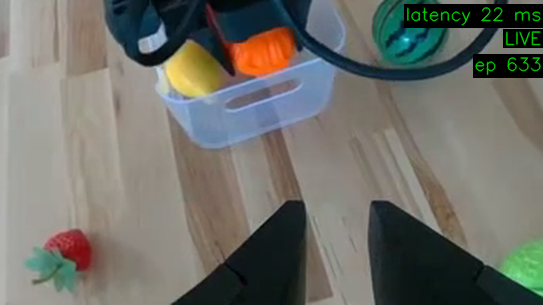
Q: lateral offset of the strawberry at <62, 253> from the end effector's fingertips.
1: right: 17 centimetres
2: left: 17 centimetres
2

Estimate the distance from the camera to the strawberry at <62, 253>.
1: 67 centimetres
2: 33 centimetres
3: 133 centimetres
2

